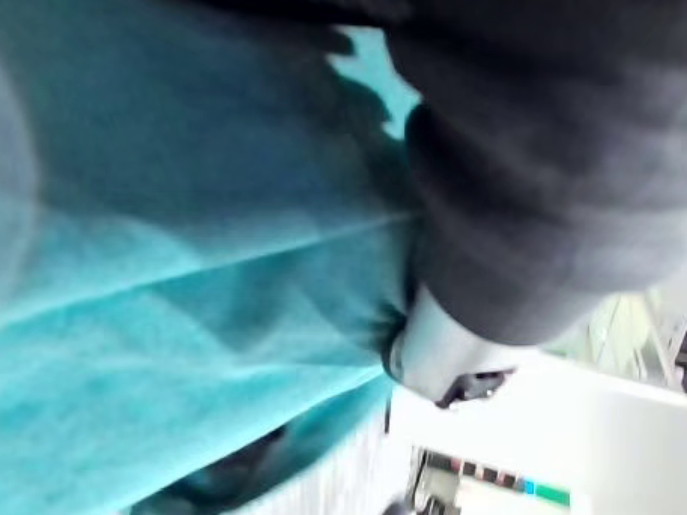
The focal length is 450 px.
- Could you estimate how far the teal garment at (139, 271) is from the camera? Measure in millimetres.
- Roughly 82 millimetres
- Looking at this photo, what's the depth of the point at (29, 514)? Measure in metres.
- Roughly 0.11 metres
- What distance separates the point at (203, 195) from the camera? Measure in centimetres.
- Roughly 9 centimetres
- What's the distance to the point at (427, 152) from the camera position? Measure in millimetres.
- Roughly 78 millimetres
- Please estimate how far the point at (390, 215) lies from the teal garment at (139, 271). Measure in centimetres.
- Roughly 5 centimetres
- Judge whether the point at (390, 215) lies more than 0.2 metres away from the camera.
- No
